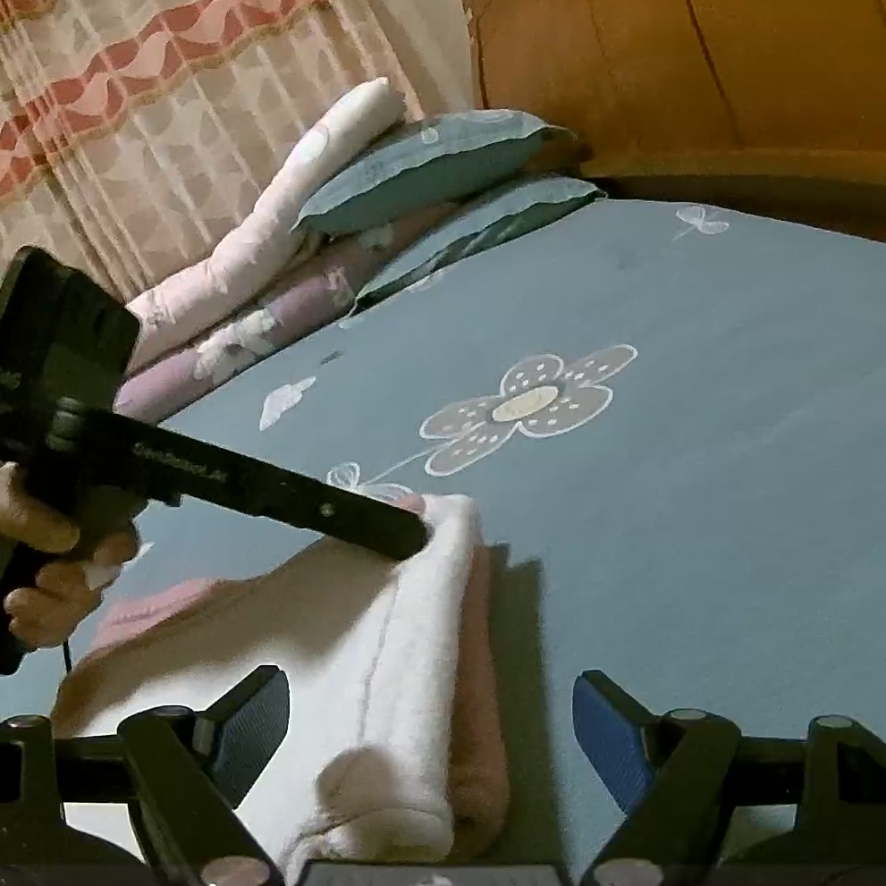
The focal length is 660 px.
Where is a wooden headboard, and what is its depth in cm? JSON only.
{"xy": [787, 24], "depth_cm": 35.0}
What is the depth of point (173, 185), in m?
2.120
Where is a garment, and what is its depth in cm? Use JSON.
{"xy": [390, 766], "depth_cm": 14.0}
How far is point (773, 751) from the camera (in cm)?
8.2
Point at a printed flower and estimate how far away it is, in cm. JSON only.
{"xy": [544, 399], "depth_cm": 42.1}
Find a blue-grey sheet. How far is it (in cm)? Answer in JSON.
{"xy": [861, 480], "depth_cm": 22.0}
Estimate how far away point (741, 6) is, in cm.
38.7
